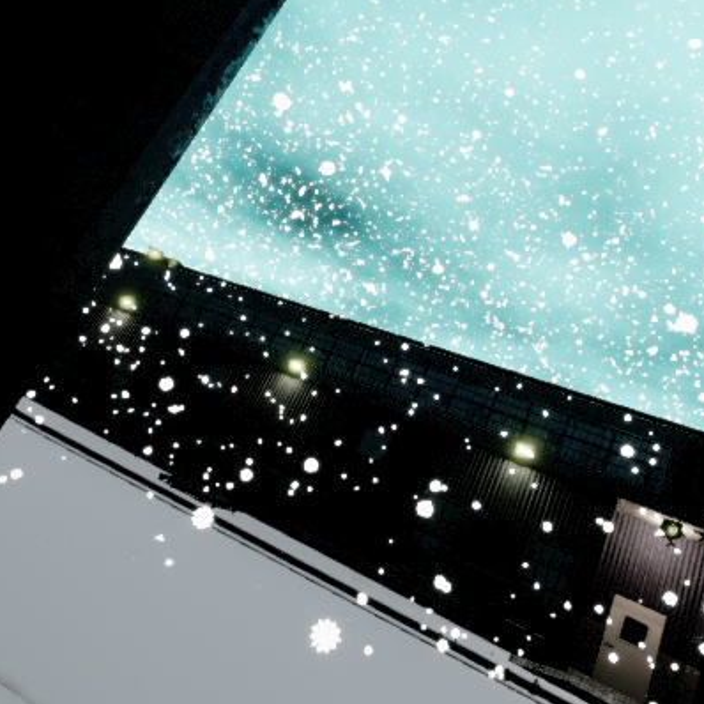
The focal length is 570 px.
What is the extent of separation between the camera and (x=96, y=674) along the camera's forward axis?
495cm

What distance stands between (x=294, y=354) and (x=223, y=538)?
9.02m

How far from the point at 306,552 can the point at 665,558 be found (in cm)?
1111

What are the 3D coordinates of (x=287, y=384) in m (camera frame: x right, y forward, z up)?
(-2.38, 21.92, -1.23)

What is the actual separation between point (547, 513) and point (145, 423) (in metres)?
15.6

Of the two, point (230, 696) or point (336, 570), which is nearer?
point (230, 696)

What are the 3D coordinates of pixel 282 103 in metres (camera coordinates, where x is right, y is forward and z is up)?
(-0.41, 3.35, 1.49)

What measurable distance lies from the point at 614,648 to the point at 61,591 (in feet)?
54.8

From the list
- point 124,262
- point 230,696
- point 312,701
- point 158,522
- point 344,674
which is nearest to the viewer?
point 230,696

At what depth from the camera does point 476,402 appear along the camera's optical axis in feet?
63.5

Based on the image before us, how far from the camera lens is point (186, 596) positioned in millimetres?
8309

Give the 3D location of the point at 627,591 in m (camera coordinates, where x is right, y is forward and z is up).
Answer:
(8.58, 17.40, -7.42)

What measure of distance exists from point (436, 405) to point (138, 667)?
49.9ft

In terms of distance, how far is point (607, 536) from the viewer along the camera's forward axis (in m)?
18.1

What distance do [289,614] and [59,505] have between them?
4408mm

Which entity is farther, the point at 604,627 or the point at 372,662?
the point at 604,627

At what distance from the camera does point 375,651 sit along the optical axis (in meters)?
10.2

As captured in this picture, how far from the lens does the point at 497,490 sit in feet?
58.7

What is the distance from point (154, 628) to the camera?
6557 millimetres

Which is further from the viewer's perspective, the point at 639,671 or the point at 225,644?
the point at 639,671

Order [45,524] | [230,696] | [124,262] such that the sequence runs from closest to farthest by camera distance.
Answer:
1. [230,696]
2. [45,524]
3. [124,262]

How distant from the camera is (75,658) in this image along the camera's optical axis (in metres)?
5.07

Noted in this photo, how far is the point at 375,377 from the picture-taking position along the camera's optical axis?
20970mm
